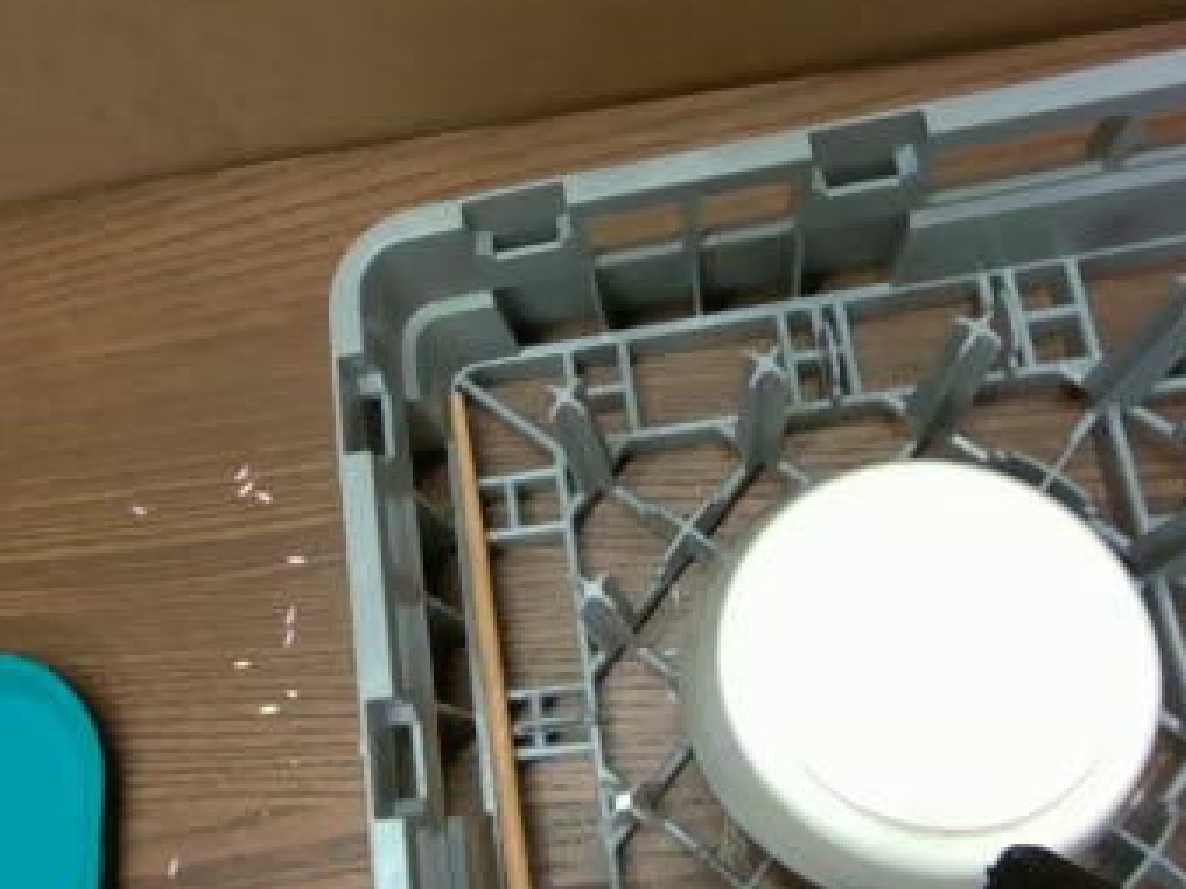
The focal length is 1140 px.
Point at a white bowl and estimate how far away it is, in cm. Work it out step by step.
Pixel: (918, 656)
Edges: (715, 787), (1128, 574)
Apparent size = √((1128 − 715)² + (787 − 574)²) = 465 px
True size ≈ 10.9 cm
Depth = focal length × true size / apparent size = 1140 × 10.9 / 465 = 26.7 cm
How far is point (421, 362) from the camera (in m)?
0.37
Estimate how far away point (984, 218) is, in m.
0.33
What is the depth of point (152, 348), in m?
0.45
